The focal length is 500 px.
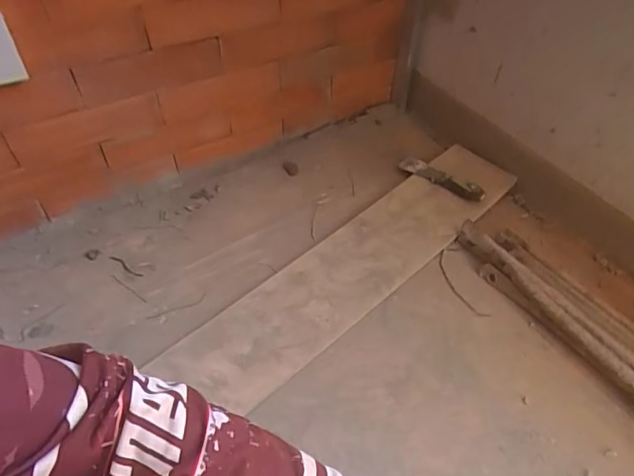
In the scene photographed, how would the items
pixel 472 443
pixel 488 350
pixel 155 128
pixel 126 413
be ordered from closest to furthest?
1. pixel 126 413
2. pixel 472 443
3. pixel 488 350
4. pixel 155 128

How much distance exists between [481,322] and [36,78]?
28.88 inches

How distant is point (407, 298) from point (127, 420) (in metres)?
0.558

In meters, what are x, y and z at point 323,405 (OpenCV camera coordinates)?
(0.010, 0.234, 0.676)

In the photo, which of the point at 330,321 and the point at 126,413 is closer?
the point at 126,413

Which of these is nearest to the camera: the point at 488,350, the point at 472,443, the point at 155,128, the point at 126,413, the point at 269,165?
the point at 126,413

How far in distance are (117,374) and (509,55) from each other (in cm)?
89.6

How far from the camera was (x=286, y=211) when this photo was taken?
0.970 m

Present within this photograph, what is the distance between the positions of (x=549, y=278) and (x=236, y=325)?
0.509 metres

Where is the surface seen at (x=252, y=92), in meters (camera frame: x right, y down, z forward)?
(-0.116, -0.264, 0.971)

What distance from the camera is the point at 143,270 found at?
2.699 feet

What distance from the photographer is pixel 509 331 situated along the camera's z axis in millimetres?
755

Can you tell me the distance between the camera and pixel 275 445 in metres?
0.328

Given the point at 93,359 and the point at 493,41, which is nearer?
the point at 93,359

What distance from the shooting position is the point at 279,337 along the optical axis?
73.9cm

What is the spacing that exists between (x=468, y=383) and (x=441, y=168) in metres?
0.501

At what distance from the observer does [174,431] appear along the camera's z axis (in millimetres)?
304

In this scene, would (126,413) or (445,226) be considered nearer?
(126,413)

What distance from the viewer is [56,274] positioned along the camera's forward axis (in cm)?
80.7

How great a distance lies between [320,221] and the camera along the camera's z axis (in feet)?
3.126

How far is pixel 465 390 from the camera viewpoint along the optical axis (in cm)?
67.7

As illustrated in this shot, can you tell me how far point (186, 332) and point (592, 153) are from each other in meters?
0.744

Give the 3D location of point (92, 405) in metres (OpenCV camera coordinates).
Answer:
(-0.128, 0.097, 0.289)
